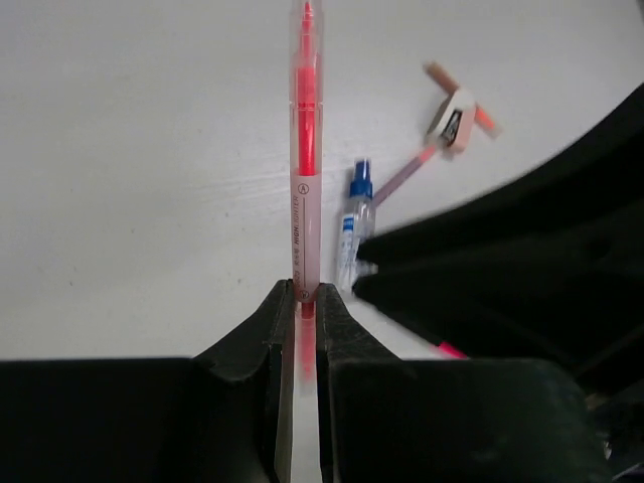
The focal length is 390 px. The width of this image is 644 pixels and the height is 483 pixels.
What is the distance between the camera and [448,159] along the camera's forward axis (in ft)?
1.435

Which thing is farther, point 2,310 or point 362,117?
point 362,117

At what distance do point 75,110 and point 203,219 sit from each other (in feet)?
0.482

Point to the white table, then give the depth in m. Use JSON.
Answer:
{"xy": [131, 151], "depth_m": 0.352}

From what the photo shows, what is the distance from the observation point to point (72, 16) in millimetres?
357

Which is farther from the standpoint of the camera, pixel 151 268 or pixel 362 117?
pixel 362 117

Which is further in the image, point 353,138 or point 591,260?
point 353,138

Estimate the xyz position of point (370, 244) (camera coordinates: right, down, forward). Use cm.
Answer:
(2.0, -0.1, 16.9)

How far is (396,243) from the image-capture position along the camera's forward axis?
16.6cm

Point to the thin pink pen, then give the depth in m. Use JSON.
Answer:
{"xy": [304, 151], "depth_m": 0.118}

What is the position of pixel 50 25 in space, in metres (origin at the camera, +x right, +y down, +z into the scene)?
(-0.246, -0.199, 0.351)

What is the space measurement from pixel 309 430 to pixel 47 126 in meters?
0.353

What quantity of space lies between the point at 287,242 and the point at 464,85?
28.5cm

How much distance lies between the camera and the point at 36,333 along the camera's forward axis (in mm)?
312

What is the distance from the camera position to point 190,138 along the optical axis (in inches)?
14.48

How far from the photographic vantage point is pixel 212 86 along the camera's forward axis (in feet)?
1.249

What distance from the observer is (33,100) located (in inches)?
13.28

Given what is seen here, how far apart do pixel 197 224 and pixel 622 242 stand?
12.55 inches

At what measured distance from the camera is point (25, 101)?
0.336m
